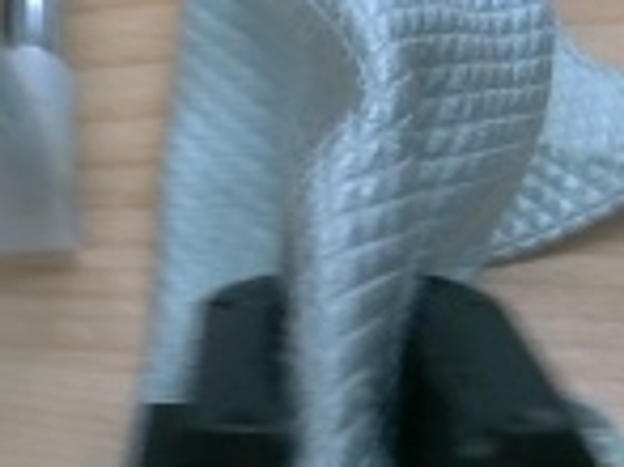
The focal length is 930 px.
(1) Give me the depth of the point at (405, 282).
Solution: Roughly 9.1 cm.
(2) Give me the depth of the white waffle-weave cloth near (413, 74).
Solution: Roughly 9.2 cm.
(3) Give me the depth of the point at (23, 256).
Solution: Roughly 12.1 cm.
